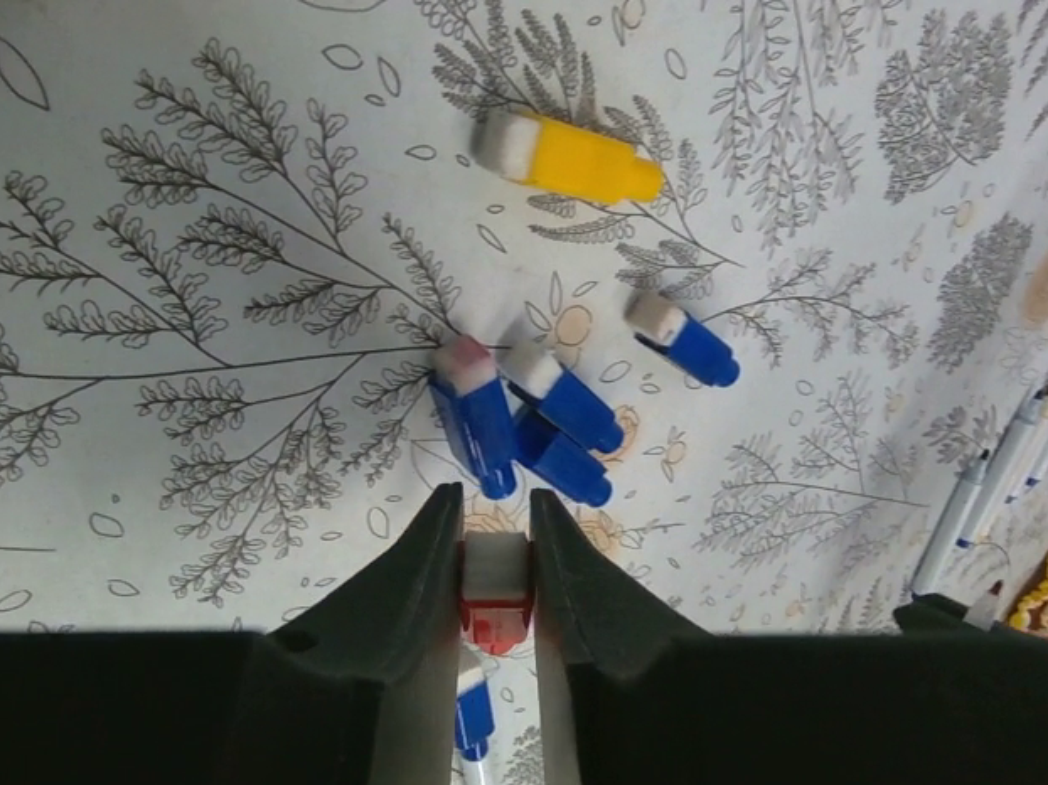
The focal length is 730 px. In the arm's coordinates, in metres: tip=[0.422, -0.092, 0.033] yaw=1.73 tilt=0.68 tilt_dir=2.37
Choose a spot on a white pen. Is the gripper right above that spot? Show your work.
White pen: pixel (1021, 425)
Spot straight below the gripper: (458, 462)
Gap right in the picture ≈ 0.307 m
Gap up in the picture ≈ -0.081 m, after correcting for the viewing angle (in raw pixels, the point is above the landing spot)
Picture right, in the arm's axes = (cos(yaw), sin(yaw)) = (cos(1.73), sin(1.73)) = (-0.159, 0.987)
Picture up, in the arm's axes = (-sin(yaw), cos(yaw)) = (-0.987, -0.159)
Move = gap right × picture right + gap up × picture up = 0.307 × (-0.159, 0.987) + (-0.081) × (-0.987, -0.159) = (0.031, 0.316) m
Target = tip + move = (0.422, -0.092) + (0.031, 0.316) = (0.453, 0.224) m
Length of the move = √(0.031² + 0.316²) = 0.318 m
Lined up (within 0.02 m)? 0.318 ≥ 0.02, so no
